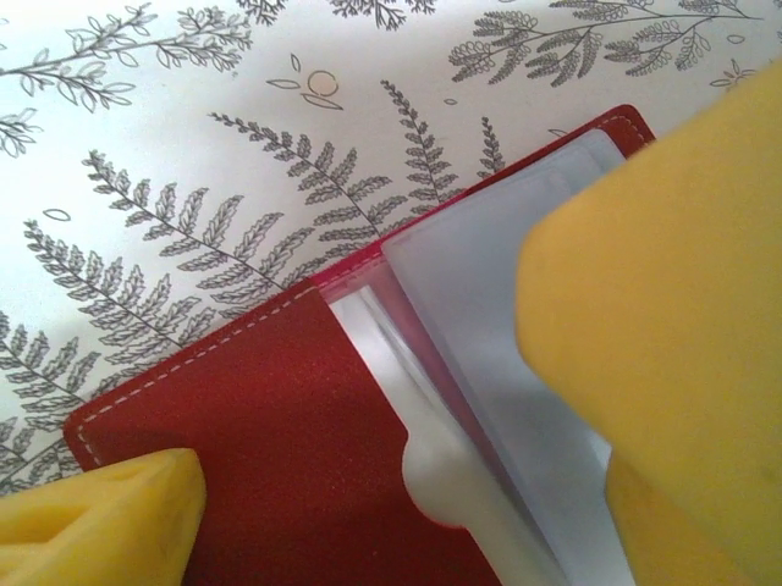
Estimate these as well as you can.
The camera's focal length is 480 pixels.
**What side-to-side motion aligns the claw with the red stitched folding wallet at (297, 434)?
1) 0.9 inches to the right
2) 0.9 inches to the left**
2

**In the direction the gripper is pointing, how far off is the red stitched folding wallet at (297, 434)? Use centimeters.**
0.7 centimeters

